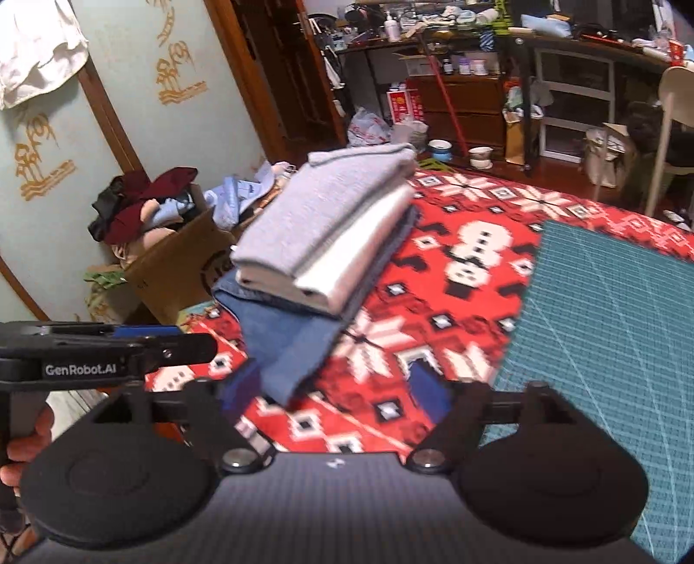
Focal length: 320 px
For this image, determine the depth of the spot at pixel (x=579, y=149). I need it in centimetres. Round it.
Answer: 129
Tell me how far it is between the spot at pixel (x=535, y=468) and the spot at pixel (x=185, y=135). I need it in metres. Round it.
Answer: 1.59
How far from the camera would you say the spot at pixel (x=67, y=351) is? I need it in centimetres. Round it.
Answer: 9
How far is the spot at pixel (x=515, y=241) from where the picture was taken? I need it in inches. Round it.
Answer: 15
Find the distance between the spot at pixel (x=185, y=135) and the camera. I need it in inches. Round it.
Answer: 49
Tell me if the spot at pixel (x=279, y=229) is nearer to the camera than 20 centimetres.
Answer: No.
